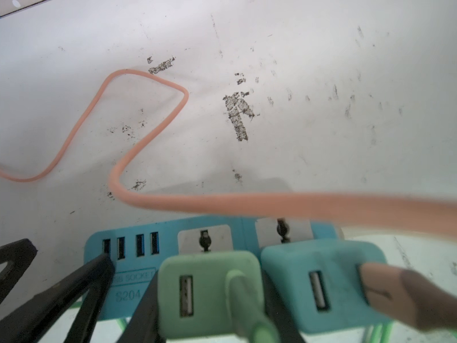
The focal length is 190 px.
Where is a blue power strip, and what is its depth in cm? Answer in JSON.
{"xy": [154, 237], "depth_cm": 12.6}
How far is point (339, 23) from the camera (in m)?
0.196
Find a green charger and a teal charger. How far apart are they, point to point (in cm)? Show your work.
Green charger: at (210, 286), depth: about 7.1 cm
Teal charger: at (312, 269), depth: about 7.2 cm
Offset in the image plane: about 3.9 cm
Depth offset = 7.2 - 7.1 = 0.1 cm
Straight-line distance = sqrt(offset in the image plane^2 + depth offset^2) = sqrt(3.9^2 + 0.1^2) = 3.9 cm
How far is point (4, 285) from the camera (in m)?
0.129
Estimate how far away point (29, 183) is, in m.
0.170
